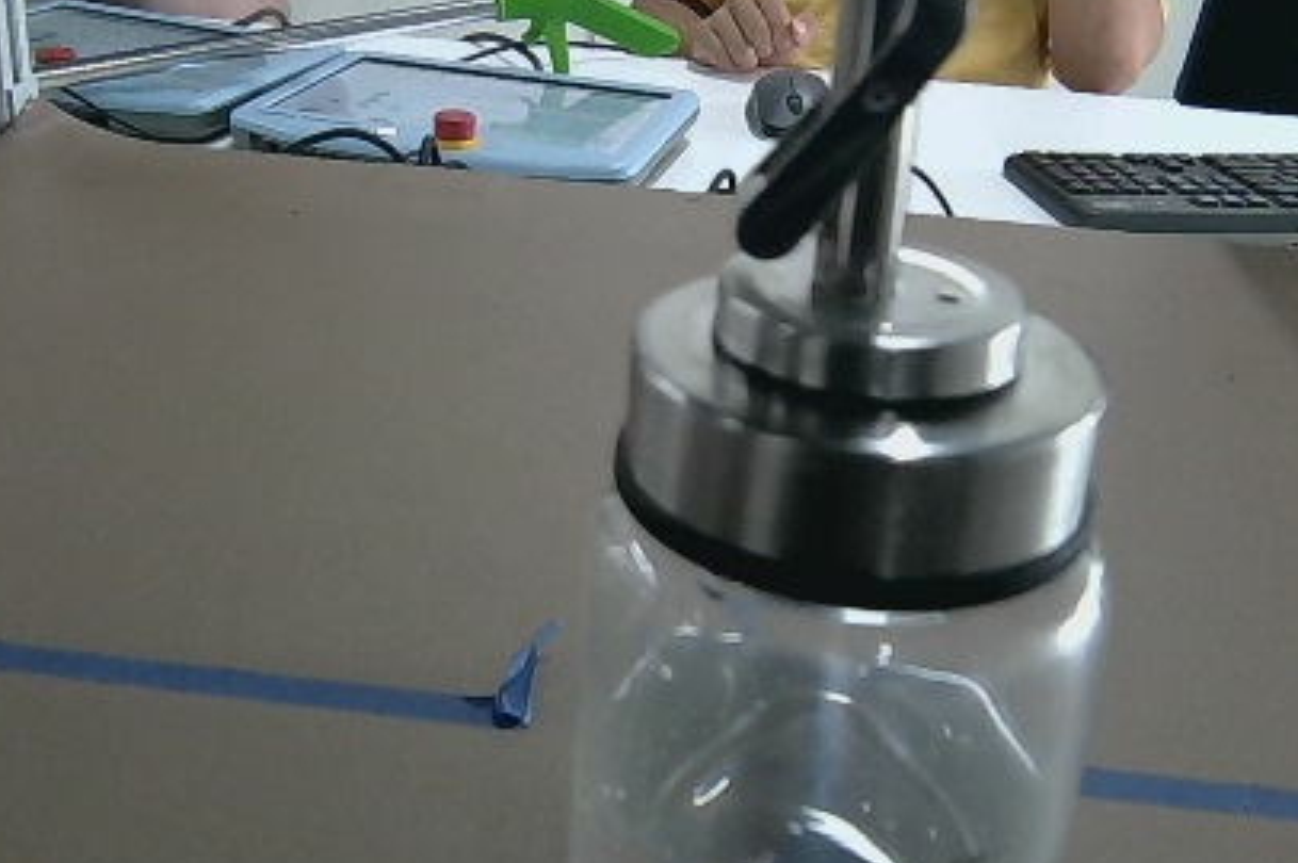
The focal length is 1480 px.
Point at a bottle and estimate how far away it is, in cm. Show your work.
Location: (845, 647)
Opposite edges: (614, 495), (1099, 553)
Apparent span = sqrt((1099 - 614)^2 + (553 - 495)^2) = 488 px
Actual span ≈ 5.2 cm
Depth = focal length * actual span / apparent span = 1480 * 5.2 / 488 = 15.8 cm
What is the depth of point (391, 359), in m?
0.527
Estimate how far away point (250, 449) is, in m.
0.463
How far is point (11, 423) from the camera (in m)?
0.468
